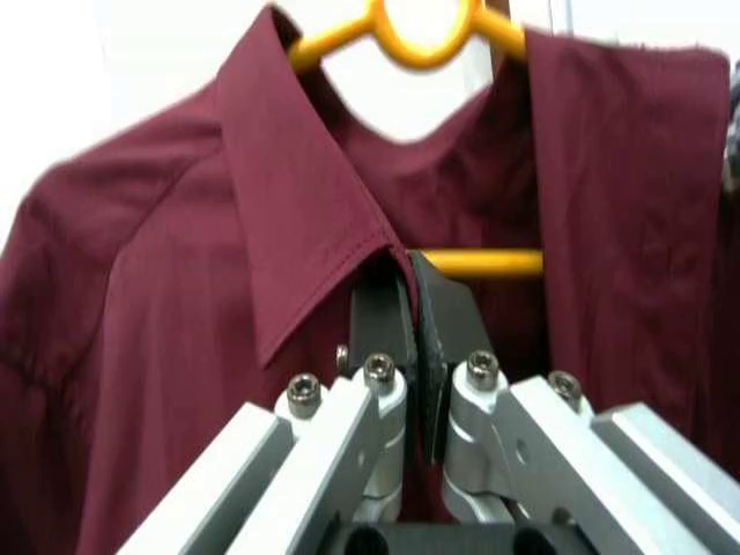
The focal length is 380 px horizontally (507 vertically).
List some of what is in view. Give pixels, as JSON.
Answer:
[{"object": "collar", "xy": [301, 207]}, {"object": "hanger bar", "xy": [486, 263]}]

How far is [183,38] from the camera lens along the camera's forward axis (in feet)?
1.848

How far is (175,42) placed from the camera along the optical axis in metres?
0.558

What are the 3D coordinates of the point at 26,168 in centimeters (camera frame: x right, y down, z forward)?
(-45.5, -11.2, 49.8)

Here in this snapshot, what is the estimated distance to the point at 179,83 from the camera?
56.4 cm

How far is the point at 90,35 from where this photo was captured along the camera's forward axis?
20.09 inches

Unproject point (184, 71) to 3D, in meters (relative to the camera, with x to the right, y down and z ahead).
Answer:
(-0.275, -0.238, 0.565)

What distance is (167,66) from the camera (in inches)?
21.82

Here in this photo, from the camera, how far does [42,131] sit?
49.5cm

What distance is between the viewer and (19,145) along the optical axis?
0.490 m

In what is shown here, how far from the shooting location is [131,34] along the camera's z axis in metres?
0.532
